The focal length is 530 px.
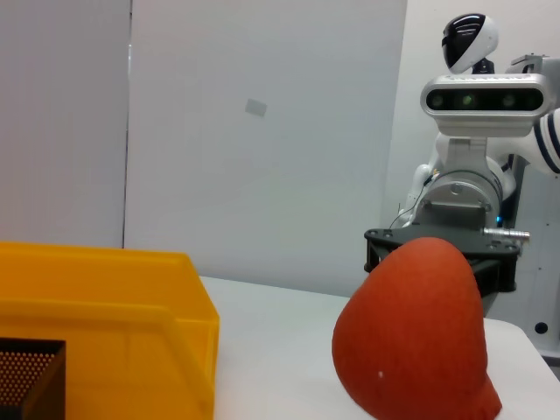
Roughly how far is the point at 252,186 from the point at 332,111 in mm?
165

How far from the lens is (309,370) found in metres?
0.550

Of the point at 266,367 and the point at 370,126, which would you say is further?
the point at 370,126

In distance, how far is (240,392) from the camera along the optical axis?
0.497 metres

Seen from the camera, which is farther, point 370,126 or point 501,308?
point 501,308

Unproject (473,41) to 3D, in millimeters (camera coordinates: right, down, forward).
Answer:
(710, -609, 1915)

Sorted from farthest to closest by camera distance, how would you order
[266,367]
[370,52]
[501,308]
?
[501,308] → [370,52] → [266,367]

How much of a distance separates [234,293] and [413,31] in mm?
1946

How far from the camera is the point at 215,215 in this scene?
83.6 centimetres

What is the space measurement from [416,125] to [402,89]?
0.574 ft

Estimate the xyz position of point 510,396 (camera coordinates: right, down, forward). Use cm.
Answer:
(23.5, 18.4, 53.6)

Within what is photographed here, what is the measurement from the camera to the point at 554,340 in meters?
1.996

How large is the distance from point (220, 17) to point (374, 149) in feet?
0.967

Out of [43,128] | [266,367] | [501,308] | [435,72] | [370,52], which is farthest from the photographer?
[435,72]

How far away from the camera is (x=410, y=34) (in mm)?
2357

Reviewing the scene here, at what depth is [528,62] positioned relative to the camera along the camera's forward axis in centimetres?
186.3

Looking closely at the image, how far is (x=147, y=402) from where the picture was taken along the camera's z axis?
14.71 inches

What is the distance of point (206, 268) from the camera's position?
0.852 metres

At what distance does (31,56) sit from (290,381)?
445 millimetres

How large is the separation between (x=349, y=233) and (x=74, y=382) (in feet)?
1.706

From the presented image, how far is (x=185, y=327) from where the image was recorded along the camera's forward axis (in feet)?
1.593

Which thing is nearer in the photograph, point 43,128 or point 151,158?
point 43,128

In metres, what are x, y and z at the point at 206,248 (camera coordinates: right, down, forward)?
(-0.108, 0.057, 0.847)
